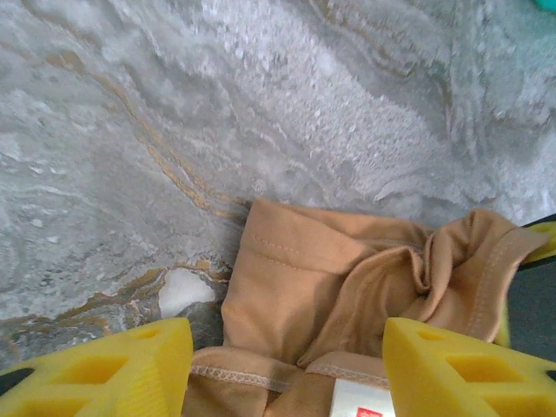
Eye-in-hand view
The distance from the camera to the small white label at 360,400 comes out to 11.8 cm.
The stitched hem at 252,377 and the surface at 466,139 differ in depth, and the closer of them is the stitched hem at 252,377.
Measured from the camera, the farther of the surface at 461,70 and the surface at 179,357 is the surface at 461,70.
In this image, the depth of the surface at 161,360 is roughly 7.4 cm.
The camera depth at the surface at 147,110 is 12.6 cm.
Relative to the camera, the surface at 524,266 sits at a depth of 14.3 cm.
